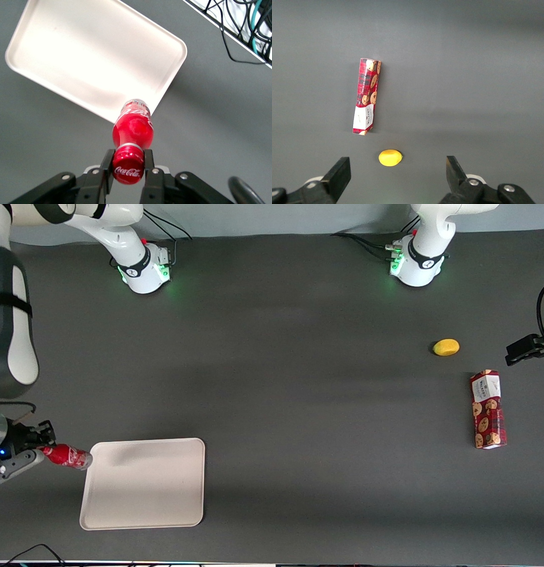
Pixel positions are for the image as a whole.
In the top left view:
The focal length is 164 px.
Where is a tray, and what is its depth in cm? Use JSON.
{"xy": [76, 55], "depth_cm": 38.7}
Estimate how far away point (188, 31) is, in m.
0.395
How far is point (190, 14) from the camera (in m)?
0.388
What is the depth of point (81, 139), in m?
0.427
